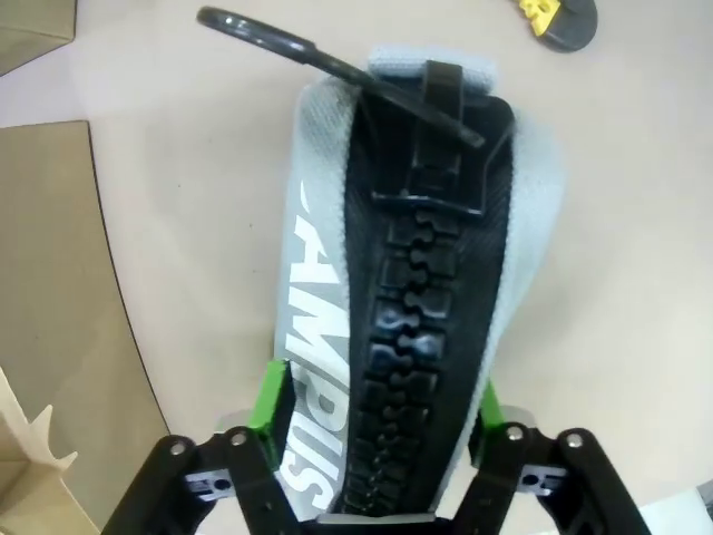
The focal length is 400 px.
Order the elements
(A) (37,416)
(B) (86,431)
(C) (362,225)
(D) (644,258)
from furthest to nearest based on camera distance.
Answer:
1. (D) (644,258)
2. (B) (86,431)
3. (A) (37,416)
4. (C) (362,225)

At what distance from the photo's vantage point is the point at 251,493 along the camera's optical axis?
8.1cm

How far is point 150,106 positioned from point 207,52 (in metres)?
0.04

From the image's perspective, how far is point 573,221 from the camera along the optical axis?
16.2 centimetres

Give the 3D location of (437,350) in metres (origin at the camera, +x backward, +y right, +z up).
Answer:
(-0.078, 0.016, -0.015)

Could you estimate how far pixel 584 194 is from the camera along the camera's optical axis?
0.16 meters

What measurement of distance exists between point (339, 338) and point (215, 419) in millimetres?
118

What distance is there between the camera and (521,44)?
0.14 metres

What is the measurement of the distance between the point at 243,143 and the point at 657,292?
217 mm

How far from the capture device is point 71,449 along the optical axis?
0.412ft

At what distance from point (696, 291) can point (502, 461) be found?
0.18 meters

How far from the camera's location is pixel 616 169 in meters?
0.15

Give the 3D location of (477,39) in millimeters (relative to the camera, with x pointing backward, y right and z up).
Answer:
(-139, 49, 96)

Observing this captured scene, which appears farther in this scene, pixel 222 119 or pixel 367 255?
pixel 222 119

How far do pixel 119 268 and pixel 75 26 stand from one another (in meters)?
0.13

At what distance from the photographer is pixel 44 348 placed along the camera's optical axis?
0.393 ft

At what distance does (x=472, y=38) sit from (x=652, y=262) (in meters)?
0.14

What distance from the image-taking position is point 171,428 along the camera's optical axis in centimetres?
21.0

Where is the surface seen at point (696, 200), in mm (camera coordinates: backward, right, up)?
(-154, 178, 39)

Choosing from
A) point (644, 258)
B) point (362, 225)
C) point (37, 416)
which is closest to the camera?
point (362, 225)

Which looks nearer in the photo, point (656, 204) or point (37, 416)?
point (37, 416)

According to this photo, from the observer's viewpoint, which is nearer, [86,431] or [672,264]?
[86,431]

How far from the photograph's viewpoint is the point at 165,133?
156 mm
